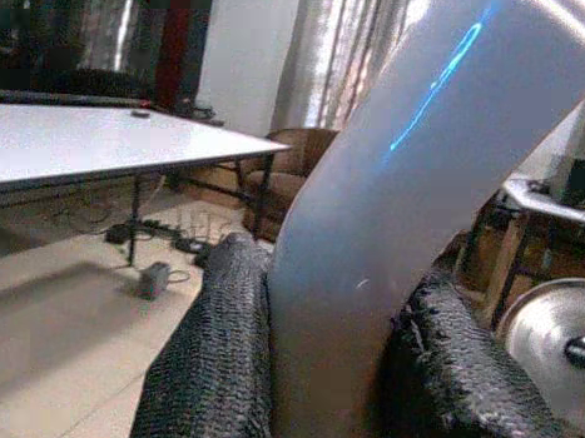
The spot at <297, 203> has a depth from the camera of 7.9 centimetres.
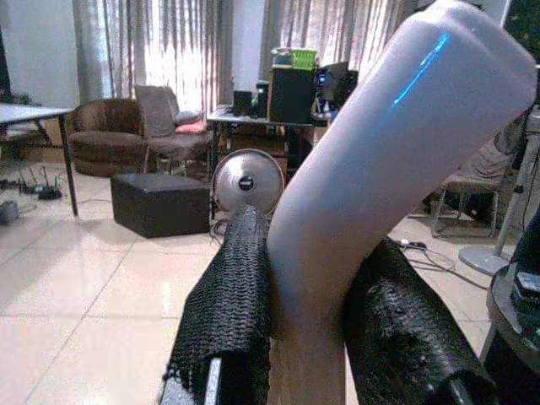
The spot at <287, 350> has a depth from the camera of 7.8 centimetres.
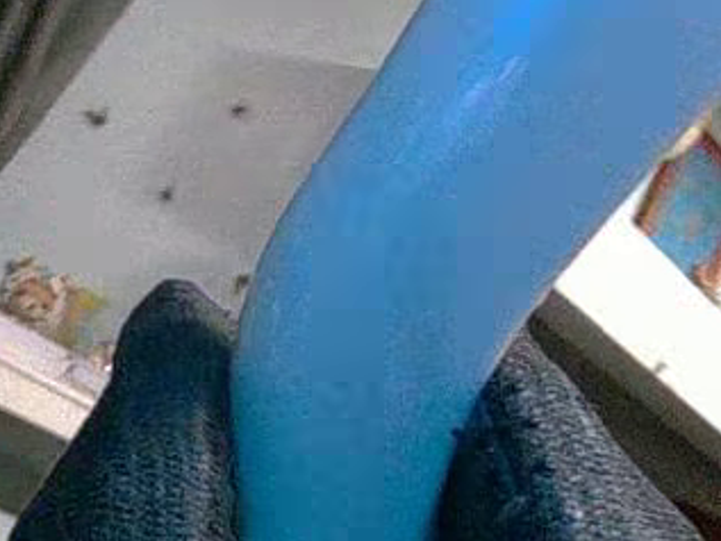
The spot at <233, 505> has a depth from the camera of 6.7 centimetres.
